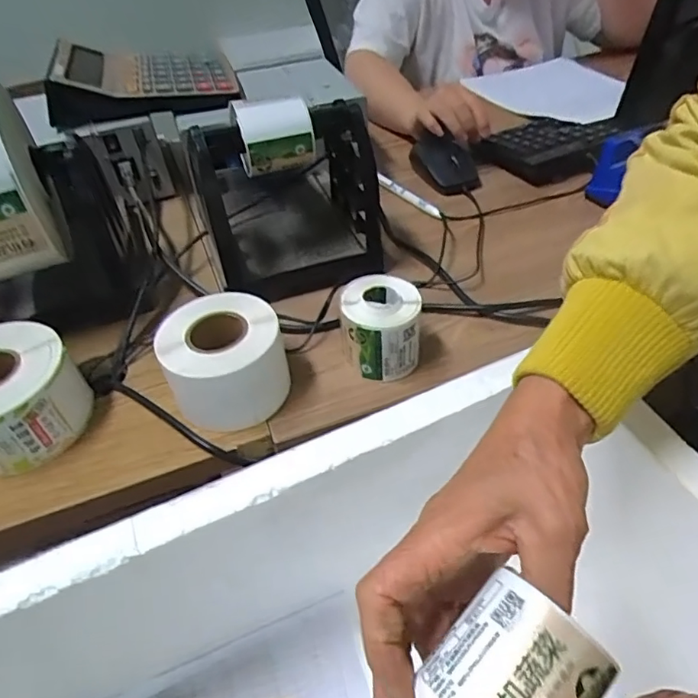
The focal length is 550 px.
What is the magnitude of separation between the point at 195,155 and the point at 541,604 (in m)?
0.387

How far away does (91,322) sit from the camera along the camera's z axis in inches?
19.29

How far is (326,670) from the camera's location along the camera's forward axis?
52.6cm

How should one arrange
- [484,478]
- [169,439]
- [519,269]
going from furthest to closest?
[519,269]
[169,439]
[484,478]

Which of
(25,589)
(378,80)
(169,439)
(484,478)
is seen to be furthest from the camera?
(378,80)

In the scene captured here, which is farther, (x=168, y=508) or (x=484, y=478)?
(x=168, y=508)

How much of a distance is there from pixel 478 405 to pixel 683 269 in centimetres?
16.5

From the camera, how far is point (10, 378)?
1.248ft

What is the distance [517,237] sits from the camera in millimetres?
560

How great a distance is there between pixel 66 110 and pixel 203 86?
135 millimetres

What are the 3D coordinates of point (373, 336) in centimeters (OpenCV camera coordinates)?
(1.8, -0.9, 40.5)

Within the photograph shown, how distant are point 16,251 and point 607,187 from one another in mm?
561

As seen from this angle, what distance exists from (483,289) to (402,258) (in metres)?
0.097

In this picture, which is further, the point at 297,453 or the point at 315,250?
the point at 315,250

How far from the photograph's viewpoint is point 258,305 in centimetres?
42.3

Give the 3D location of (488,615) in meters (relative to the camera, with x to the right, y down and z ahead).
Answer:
(0.054, 0.102, 0.212)

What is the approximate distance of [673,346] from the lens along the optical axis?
0.274 m

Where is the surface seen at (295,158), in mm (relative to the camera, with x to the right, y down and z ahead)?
(-44, -157, 454)

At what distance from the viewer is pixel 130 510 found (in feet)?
1.269

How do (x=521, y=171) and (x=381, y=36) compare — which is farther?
(x=381, y=36)

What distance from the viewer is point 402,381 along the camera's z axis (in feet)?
1.441

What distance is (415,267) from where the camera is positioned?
0.547m

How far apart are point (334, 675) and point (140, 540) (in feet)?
0.976
